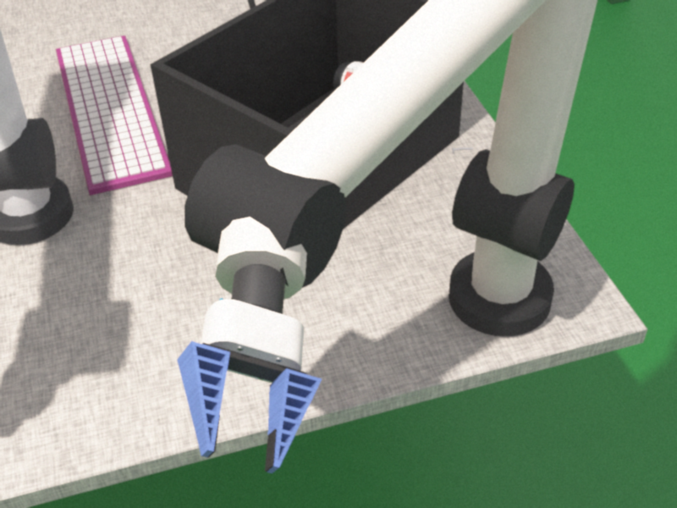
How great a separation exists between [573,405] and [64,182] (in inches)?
43.67

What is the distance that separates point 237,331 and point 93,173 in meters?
0.75

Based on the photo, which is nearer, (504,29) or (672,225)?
(504,29)

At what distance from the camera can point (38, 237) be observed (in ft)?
4.19

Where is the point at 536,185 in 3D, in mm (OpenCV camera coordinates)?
(223, -77, 1007)

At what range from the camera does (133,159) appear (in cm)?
139.4

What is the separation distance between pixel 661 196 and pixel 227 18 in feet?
4.08

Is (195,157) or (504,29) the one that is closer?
(504,29)

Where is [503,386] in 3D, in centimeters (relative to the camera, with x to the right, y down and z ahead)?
(34.9, 28.1, 189.0)

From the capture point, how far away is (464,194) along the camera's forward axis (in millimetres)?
1040

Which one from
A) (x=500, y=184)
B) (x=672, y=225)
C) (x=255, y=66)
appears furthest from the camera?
(x=672, y=225)

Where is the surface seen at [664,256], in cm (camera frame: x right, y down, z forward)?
(78.9, 0.7, 215.6)

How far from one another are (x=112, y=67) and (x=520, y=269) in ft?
2.87

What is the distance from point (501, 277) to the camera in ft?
3.60

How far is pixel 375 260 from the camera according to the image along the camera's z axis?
1242 mm

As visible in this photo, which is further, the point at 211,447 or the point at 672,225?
the point at 672,225

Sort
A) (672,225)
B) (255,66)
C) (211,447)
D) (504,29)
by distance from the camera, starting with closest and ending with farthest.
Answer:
(211,447) → (504,29) → (255,66) → (672,225)

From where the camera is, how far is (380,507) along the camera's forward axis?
66.67 inches

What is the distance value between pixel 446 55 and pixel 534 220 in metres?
0.27

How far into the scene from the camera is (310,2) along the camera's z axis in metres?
1.39

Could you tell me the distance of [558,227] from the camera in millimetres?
1064

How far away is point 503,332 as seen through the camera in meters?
1.12

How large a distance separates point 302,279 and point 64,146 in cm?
81.2
